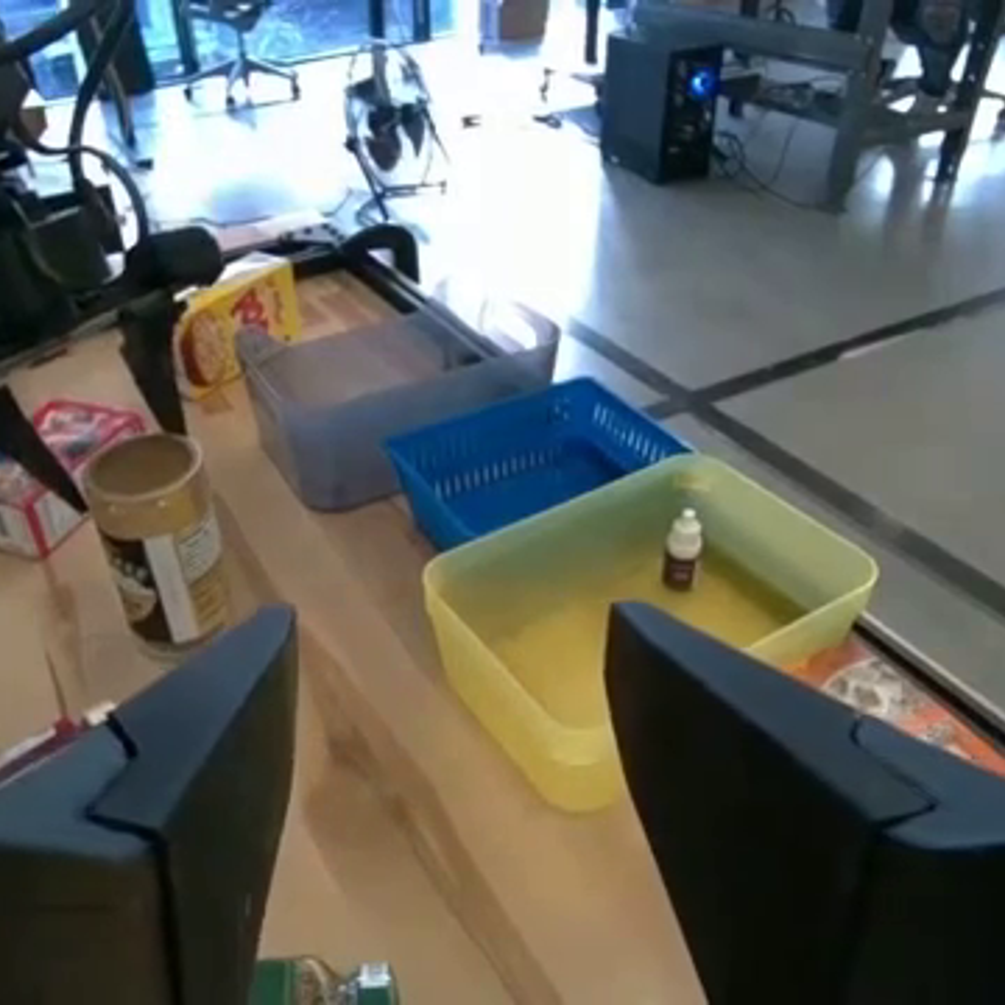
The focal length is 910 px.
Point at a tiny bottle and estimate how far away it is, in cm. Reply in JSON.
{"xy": [685, 551], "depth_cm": 48.5}
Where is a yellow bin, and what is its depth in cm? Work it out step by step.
Pixel: (584, 699)
Edge pixels: (473, 715), (782, 499)
Span in pixels = √((782 − 473)² + (715 − 499)²) = 377 px
True span ≈ 19.4 cm
Depth = focal length × true span ÷ span in pixels = 910 × 19.4 ÷ 377 = 46.8 cm
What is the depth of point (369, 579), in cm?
53.0
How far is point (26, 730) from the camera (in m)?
0.46
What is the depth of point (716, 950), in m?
0.08
